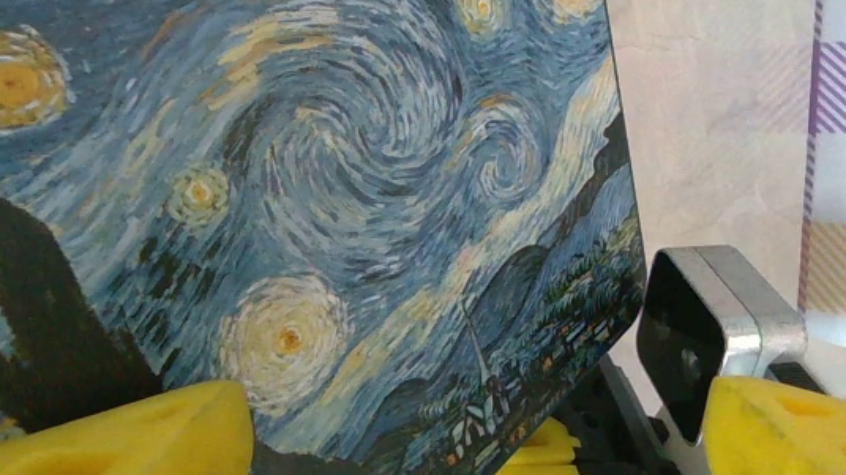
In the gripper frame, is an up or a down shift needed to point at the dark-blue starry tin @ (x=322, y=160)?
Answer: up
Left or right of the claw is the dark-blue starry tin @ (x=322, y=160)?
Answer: left
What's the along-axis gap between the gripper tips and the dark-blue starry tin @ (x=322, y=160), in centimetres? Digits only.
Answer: 2.6
